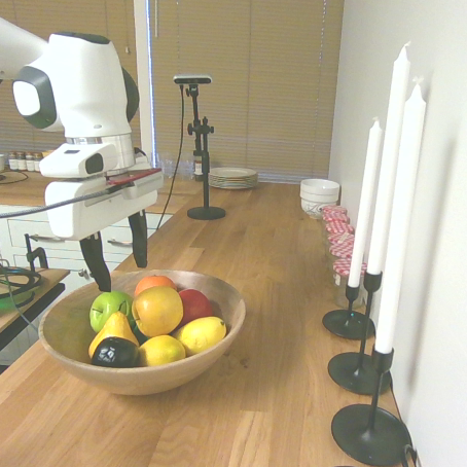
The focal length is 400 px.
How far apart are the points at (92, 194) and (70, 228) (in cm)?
5.8
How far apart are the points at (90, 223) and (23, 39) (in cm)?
37.6
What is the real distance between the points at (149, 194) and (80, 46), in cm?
23.6
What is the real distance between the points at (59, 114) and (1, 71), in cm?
24.5
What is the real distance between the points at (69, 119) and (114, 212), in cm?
13.5
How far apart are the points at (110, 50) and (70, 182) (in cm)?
17.9
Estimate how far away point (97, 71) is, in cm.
50.6
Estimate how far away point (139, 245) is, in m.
0.66
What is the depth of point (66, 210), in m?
0.50
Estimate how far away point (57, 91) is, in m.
0.52
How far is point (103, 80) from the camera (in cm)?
51.2
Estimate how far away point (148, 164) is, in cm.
64.8
